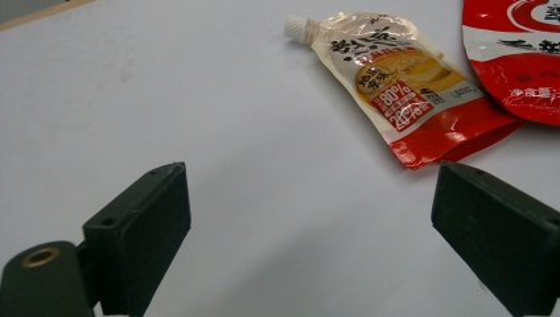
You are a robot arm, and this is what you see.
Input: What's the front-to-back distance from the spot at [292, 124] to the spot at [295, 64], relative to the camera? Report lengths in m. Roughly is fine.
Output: Roughly 0.04 meters.
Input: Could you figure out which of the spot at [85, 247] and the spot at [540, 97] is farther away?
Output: The spot at [540, 97].
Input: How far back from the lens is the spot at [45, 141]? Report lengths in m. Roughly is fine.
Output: Roughly 0.21 meters.
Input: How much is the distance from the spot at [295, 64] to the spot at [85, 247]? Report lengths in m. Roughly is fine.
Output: Roughly 0.20 meters.
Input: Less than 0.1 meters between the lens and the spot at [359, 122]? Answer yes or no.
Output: No.
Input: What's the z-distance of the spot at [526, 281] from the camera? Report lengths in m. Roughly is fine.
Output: Roughly 0.06 meters.
